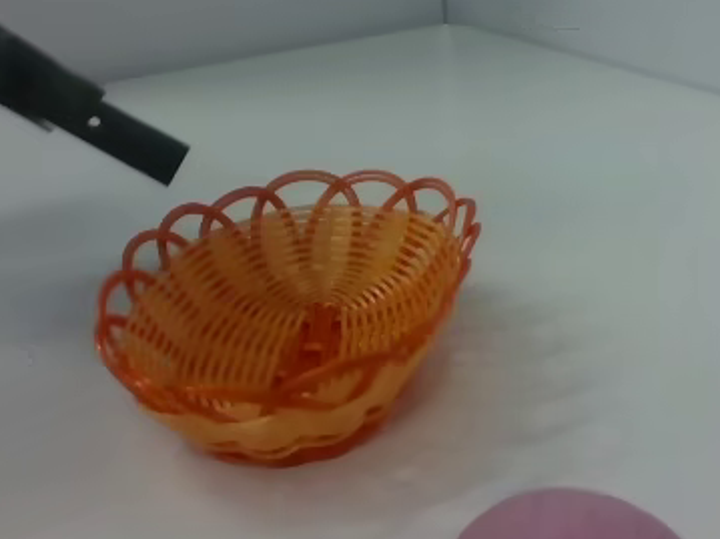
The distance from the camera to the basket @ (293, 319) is 0.43m.
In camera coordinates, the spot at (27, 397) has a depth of 0.44m.
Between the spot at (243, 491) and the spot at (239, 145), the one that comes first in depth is the spot at (243, 491).
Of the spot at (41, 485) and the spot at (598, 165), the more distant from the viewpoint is the spot at (598, 165).
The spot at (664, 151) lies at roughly 0.64m from the camera.
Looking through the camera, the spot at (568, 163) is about 0.63m away.
